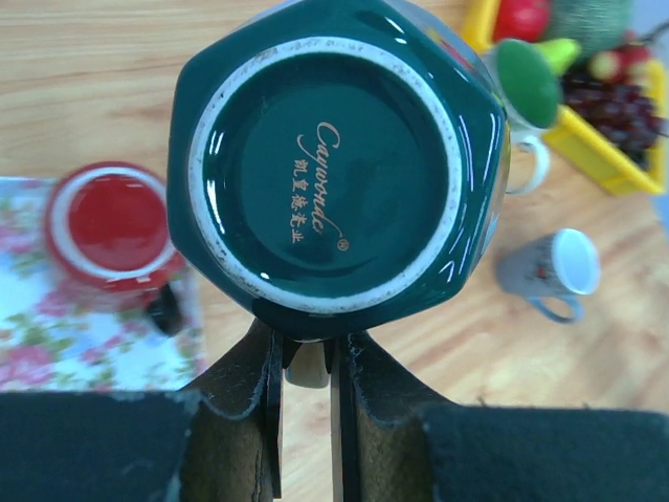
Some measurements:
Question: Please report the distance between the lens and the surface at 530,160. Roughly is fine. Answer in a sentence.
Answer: From where the picture was taken, the surface at 530,160 is about 62 cm away.

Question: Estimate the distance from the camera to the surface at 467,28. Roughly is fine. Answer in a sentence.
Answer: Seen from the camera, the surface at 467,28 lies at a depth of 59 cm.

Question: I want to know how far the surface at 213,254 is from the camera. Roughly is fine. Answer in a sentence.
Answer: The distance between the lens and the surface at 213,254 is 9 cm.

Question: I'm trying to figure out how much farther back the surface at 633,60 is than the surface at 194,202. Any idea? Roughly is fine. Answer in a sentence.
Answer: The front-to-back separation from the surface at 194,202 back to the surface at 633,60 is 51 cm.

